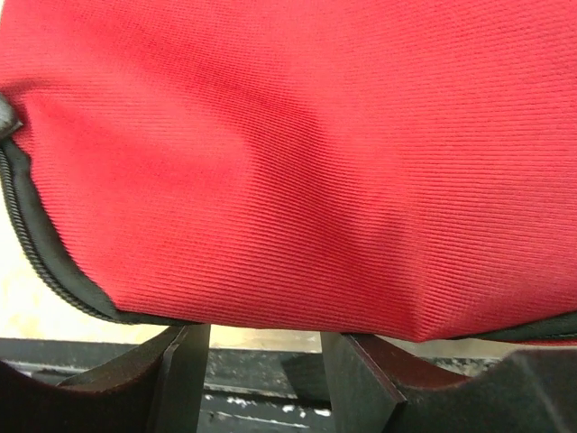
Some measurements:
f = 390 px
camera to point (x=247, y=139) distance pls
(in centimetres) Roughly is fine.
about 11 cm

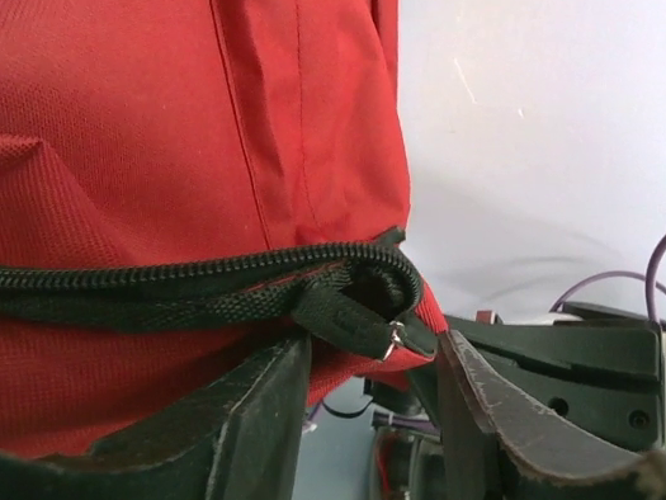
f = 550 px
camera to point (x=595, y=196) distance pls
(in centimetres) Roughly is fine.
about 67 cm

